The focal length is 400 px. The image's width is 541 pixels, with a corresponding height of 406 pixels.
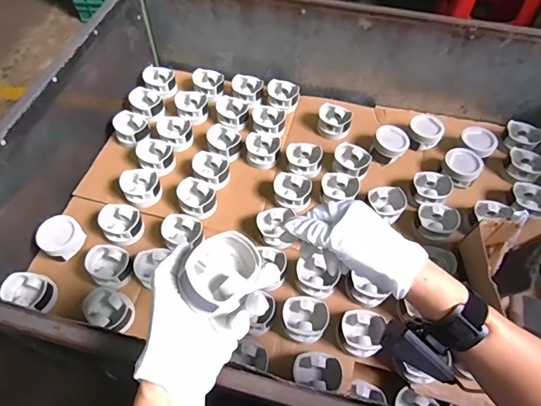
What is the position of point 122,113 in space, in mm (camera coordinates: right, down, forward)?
(-340, -205, 894)

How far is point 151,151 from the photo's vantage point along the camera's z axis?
857mm

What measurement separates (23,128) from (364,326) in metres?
0.662

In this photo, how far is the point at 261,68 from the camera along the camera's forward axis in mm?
1002

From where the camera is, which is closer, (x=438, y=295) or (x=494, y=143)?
(x=438, y=295)

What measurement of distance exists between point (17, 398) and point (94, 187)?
1.757ft

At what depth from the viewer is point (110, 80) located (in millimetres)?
1709

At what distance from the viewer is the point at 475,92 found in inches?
36.35

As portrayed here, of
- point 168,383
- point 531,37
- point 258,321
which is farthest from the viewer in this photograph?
point 531,37

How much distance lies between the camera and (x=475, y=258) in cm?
64.7

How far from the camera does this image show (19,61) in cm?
171.1

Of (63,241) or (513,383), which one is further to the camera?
(63,241)

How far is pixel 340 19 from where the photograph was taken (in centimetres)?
84.1

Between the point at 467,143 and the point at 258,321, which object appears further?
the point at 467,143

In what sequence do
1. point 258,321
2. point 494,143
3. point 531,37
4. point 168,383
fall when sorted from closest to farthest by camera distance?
point 168,383 → point 258,321 → point 531,37 → point 494,143

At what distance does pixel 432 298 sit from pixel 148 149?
0.671 meters

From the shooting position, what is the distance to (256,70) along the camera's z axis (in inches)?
40.02

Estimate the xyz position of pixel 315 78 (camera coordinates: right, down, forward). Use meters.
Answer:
(0.111, -0.307, 0.982)

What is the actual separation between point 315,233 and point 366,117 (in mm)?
624

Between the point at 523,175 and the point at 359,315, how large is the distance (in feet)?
1.571

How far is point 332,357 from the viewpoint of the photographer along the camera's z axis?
24.95 inches

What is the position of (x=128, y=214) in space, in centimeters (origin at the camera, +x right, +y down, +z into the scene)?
(-28.2, 2.2, 77.2)

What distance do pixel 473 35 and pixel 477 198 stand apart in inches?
13.00
